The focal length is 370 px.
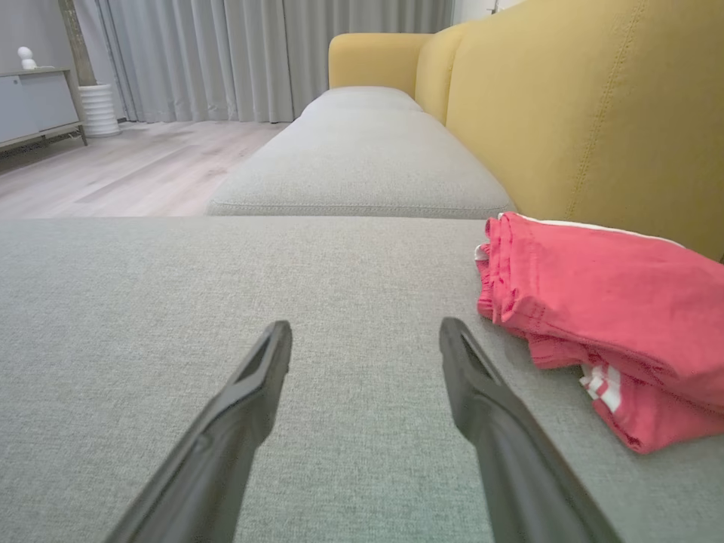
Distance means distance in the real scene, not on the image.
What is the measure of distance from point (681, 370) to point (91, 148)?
336.1 cm

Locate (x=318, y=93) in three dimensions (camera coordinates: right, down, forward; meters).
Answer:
(-0.400, -1.638, 3.539)

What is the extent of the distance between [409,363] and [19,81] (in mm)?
3014

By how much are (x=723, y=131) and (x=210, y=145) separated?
277.9 centimetres

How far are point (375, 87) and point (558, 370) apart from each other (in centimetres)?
265.0

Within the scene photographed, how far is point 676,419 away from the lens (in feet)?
0.59

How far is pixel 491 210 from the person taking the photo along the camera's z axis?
2.046 ft

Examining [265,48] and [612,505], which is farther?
[265,48]

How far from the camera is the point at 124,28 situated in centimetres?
328.5

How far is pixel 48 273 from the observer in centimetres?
30.9

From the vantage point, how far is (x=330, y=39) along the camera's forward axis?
3.35 metres

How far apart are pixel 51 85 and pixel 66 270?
116.40 inches

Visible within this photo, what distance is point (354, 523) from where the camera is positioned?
15.0 centimetres

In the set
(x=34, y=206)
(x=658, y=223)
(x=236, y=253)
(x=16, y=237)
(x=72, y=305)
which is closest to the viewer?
(x=72, y=305)

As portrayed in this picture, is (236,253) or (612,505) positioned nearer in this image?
(612,505)

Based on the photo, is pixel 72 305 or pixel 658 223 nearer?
pixel 72 305

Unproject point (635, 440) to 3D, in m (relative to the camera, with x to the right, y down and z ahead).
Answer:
(0.138, 0.085, 0.178)

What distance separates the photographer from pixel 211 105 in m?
3.61

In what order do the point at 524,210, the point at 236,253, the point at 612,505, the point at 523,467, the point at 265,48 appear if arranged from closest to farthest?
the point at 523,467 → the point at 612,505 → the point at 236,253 → the point at 524,210 → the point at 265,48

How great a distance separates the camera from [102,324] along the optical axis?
0.813 feet

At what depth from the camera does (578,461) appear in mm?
175

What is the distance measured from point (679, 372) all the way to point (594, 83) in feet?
1.61

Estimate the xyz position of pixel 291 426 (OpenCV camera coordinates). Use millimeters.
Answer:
(-36, 80, 186)
